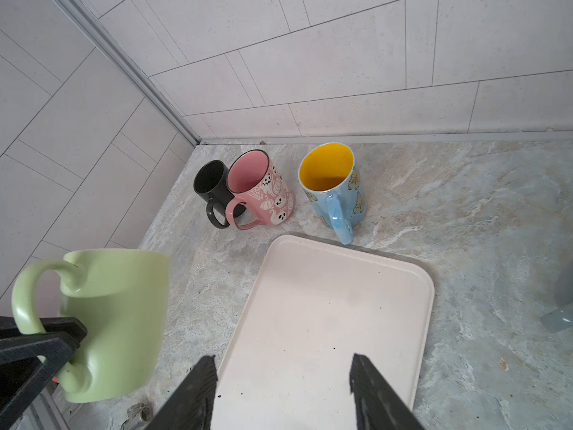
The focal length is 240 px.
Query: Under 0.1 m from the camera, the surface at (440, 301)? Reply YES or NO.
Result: NO
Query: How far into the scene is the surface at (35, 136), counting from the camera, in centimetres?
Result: 52.6 cm
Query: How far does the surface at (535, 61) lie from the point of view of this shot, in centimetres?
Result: 32.9 cm
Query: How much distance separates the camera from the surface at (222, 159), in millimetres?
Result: 679 mm
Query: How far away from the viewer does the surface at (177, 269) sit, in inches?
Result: 21.6 in
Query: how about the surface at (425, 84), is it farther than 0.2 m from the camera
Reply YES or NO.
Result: YES
